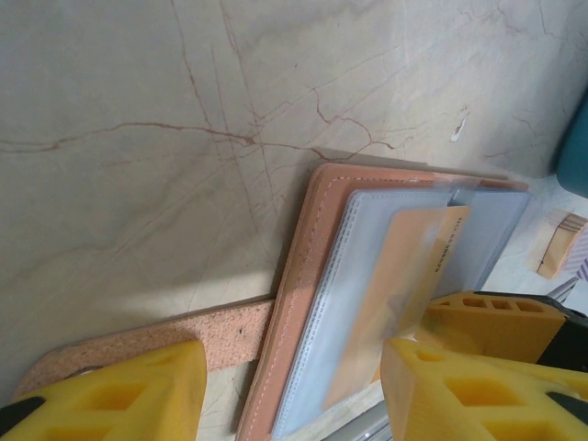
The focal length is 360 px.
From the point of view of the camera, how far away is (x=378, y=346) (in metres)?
0.150

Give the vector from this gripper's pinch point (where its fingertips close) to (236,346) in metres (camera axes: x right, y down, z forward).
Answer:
(-0.016, 0.001, 0.011)

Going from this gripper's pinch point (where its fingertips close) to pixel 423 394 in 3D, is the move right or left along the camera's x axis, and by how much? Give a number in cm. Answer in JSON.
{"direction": "right", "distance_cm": 2.4}

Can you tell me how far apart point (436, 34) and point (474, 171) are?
0.074 meters

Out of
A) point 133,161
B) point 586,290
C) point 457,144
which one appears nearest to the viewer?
point 133,161

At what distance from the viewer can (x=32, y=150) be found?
5.3 centimetres

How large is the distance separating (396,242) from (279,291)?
4.2cm

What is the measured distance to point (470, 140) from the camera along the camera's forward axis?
5.46 inches

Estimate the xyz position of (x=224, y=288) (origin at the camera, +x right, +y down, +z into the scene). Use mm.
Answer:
(-16, 17, 92)

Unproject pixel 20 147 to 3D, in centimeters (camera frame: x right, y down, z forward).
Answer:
(-3.9, -1.1, 5.2)

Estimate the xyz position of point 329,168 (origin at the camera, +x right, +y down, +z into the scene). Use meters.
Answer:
(0.010, -0.013, 0.090)

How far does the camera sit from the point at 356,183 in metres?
0.097

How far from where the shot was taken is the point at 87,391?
0.067m

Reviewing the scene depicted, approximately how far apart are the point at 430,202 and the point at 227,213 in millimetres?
73

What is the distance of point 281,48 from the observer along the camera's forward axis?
0.071m

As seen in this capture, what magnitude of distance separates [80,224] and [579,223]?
39.0 centimetres

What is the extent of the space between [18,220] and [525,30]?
16.2 cm

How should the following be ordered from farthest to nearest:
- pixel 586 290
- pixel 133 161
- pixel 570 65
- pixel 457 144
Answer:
pixel 586 290, pixel 570 65, pixel 457 144, pixel 133 161

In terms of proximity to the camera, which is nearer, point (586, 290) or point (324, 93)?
point (324, 93)

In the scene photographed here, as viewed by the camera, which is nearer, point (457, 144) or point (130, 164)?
point (130, 164)

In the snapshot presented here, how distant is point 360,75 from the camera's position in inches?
3.45

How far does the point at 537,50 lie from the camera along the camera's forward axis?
0.140 metres

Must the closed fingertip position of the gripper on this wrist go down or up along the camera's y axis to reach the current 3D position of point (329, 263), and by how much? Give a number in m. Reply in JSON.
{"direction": "up", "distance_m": 0.024}

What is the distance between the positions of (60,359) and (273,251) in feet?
0.172

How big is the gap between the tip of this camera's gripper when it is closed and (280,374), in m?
0.027

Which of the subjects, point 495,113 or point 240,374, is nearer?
point 240,374

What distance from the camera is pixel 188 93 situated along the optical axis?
2.51 inches
